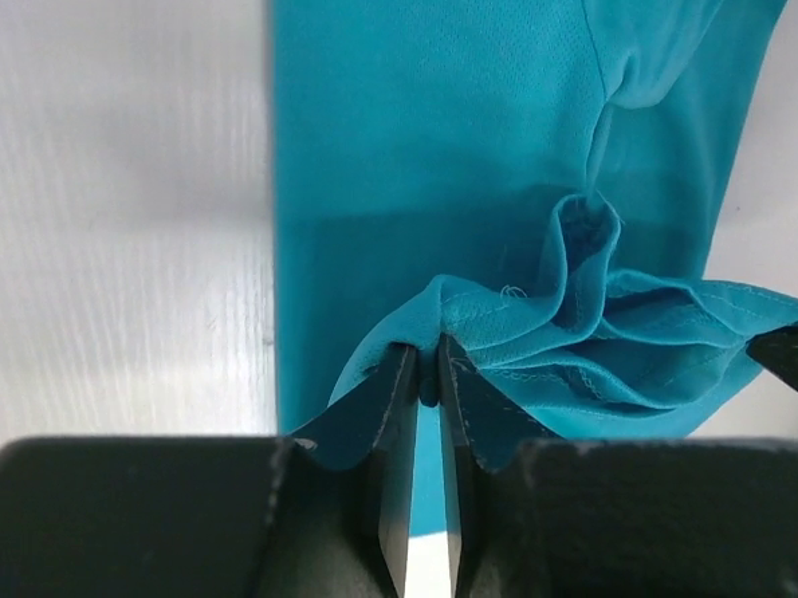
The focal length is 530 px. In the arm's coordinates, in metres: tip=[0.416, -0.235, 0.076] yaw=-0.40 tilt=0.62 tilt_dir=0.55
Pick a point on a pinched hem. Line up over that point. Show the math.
Pinched hem: pixel (470, 330)
Where the gripper would land: (424, 344)
Error right in the picture ≈ 0.014 m
Error up in the picture ≈ 0.002 m
Picture right, in the arm's axes = (cos(yaw), sin(yaw)) = (cos(-0.40), sin(-0.40)) = (0.921, -0.389)
Picture up, in the arm's axes = (-sin(yaw), cos(yaw)) = (0.389, 0.921)
Move = error right * picture right + error up * picture up = 0.014 * (0.921, -0.389) + 0.002 * (0.389, 0.921) = (0.014, -0.004) m
Goal = tip + move = (0.416, -0.235) + (0.014, -0.004) = (0.430, -0.239) m
Length of the move = sqrt(0.014^2 + (-0.004)^2) = 0.015 m
Already lined up (within 0.02 m)? 0.015 < 0.02, so yes
